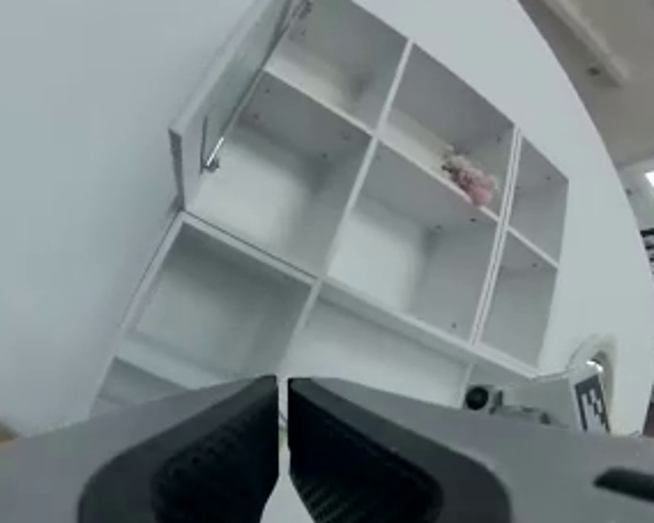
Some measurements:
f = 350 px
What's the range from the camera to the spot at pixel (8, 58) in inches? Roughly 22.5 in from the viewpoint.
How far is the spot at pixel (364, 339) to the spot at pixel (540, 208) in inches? About 28.0 in.
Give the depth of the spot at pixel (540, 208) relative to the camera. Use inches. 41.7 in from the camera.
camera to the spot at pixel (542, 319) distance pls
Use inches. Around 36.1 in.
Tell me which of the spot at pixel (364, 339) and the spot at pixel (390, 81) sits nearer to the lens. The spot at pixel (390, 81) is closest.
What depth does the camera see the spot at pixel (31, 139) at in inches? 24.0 in or so.
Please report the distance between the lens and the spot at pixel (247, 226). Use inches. 31.8 in, roughly.
